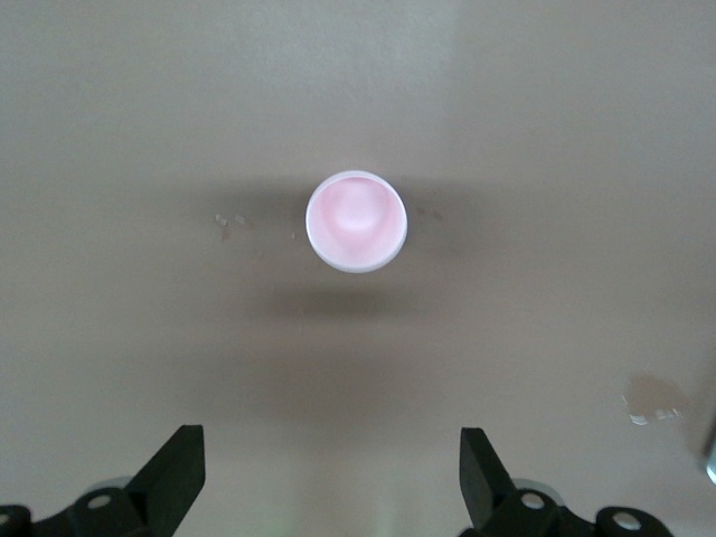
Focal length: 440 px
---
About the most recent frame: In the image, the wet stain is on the right.
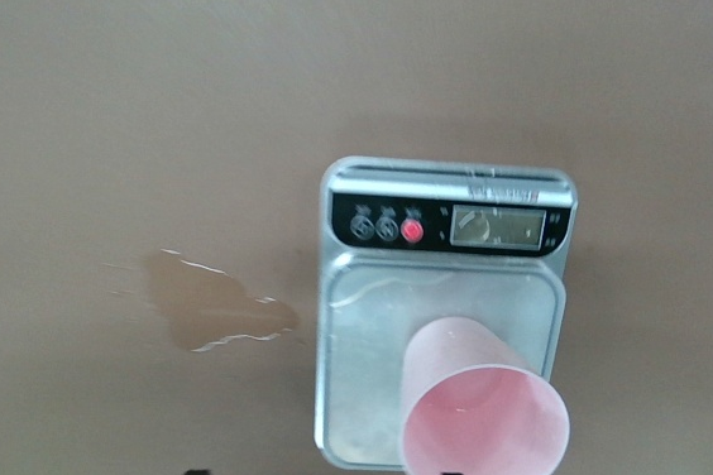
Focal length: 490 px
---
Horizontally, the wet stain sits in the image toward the left.
